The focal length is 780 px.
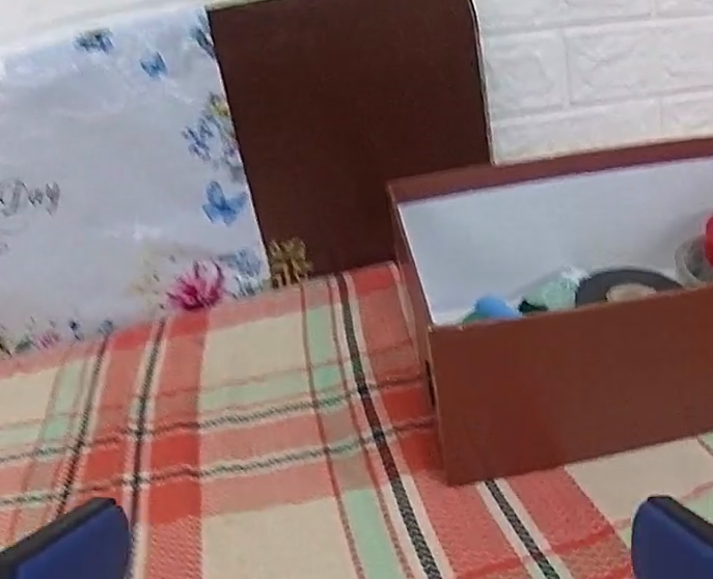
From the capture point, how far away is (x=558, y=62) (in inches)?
25.92

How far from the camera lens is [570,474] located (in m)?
0.40

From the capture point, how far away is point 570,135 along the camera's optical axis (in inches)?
27.03

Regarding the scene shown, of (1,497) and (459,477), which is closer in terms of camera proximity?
(459,477)

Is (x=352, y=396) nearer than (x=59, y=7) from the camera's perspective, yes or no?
Yes

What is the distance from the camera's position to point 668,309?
1.181 ft

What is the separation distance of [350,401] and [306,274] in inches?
7.84

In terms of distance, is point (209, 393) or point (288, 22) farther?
point (288, 22)

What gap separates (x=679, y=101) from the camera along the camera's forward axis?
2.256 feet

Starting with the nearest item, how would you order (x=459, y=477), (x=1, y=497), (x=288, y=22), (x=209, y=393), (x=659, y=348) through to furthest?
(x=659, y=348) < (x=459, y=477) < (x=1, y=497) < (x=209, y=393) < (x=288, y=22)

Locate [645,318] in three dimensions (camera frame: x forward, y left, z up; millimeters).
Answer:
(362, -141, -13)

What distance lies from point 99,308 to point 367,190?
0.26 metres

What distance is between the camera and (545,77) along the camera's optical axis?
0.66 meters

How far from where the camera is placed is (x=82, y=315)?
0.66 m

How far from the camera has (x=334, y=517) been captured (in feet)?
1.33

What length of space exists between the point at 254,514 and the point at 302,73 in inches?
13.97

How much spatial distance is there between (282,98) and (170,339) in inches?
8.40

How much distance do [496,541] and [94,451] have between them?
273 mm

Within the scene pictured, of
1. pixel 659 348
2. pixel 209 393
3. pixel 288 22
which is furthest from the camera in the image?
pixel 288 22

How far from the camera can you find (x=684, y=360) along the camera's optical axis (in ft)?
1.24

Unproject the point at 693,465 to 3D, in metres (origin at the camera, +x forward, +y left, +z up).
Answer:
(0.388, -0.184, -0.095)

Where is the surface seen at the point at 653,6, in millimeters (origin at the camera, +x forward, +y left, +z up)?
(647, -272, 264)

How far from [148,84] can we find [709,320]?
1.480 feet
